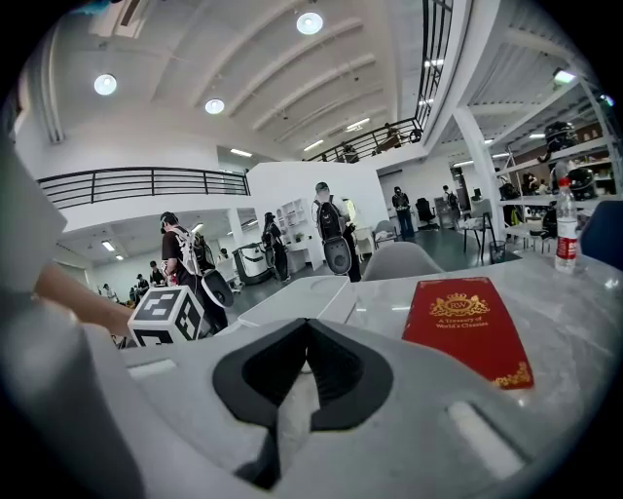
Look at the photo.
If I'm looking through this camera, how far away is the spot at (413, 316)?
=> 0.21 m
Which of the two, the spot at (349, 128) or the spot at (400, 159), is further from the camera?
=> the spot at (349, 128)
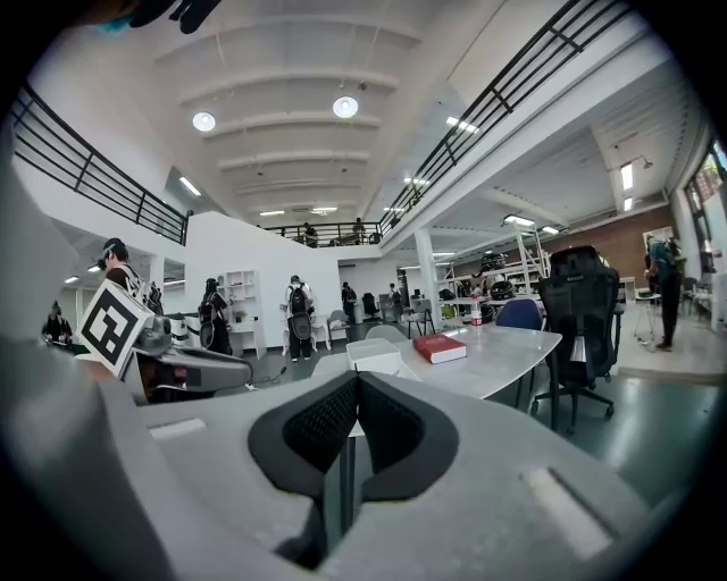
If I'm looking through this camera, how far away is the spot at (312, 174)?
=> 5.39 m
Which of the two, the spot at (304, 178) or the spot at (417, 245), is further from the camera?
=> the spot at (304, 178)
